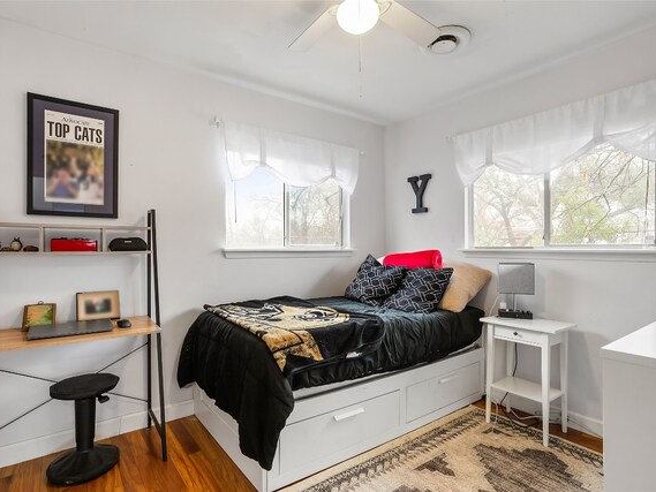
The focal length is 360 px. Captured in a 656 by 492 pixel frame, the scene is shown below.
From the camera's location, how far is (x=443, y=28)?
215 cm

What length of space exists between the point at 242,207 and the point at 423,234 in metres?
1.71

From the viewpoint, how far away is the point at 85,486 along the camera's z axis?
1.81m

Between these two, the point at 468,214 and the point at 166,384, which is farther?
the point at 468,214

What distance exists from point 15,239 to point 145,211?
27.9 inches

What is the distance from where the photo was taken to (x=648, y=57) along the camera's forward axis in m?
2.22

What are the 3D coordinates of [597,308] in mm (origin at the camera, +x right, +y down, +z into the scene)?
(1752, 405, 2397)

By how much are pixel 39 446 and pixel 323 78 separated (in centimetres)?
305

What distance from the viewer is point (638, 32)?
2240 millimetres

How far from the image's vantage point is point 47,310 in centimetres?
206

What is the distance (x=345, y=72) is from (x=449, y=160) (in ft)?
4.04

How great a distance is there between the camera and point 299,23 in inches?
83.4

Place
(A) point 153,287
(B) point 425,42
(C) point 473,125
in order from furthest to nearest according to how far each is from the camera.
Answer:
(C) point 473,125 > (A) point 153,287 > (B) point 425,42

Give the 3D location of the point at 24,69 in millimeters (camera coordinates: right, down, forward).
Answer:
(-1764, -1025, 2075)

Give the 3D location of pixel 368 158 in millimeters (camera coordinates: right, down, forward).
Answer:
(414, -902, 3750)

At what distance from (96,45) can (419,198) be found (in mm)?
2769

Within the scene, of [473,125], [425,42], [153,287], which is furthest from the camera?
[473,125]

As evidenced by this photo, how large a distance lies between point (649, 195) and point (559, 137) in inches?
25.0

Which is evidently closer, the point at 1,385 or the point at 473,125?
the point at 1,385

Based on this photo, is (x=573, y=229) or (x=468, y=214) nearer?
(x=573, y=229)

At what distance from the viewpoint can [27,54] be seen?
2.08 m

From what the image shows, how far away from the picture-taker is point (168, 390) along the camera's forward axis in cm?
254

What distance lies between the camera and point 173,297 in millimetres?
2544
